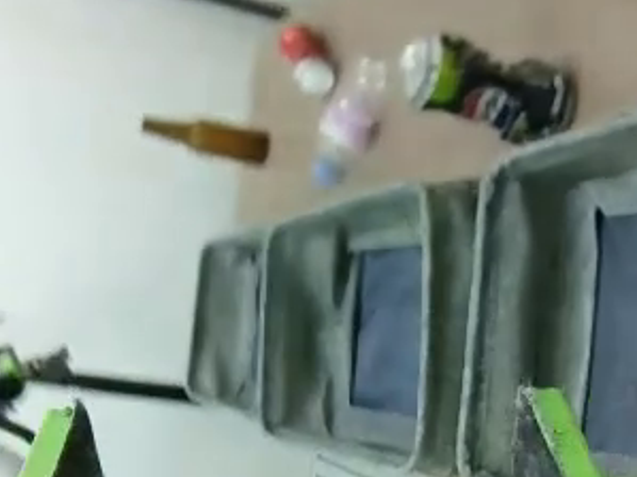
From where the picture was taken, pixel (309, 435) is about 76.3 centimetres away.
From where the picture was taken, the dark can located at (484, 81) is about 54.8 centimetres away.
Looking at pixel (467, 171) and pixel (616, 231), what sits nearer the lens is pixel (616, 231).
